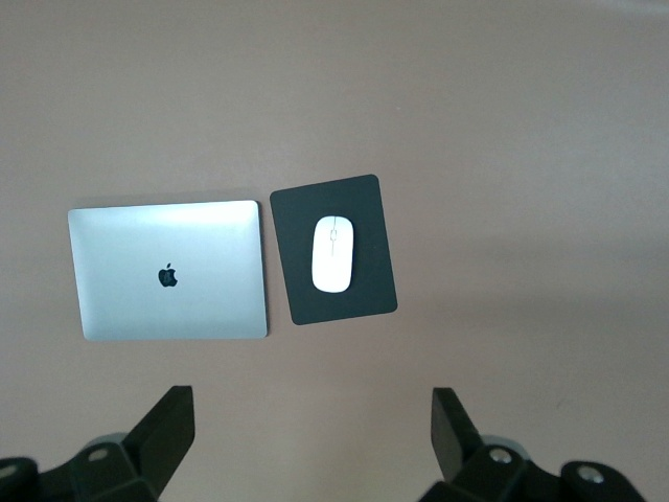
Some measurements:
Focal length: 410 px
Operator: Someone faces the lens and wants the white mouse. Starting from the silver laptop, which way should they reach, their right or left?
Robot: Left
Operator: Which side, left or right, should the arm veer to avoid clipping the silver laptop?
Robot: Right
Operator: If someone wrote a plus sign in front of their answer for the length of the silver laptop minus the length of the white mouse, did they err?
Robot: No
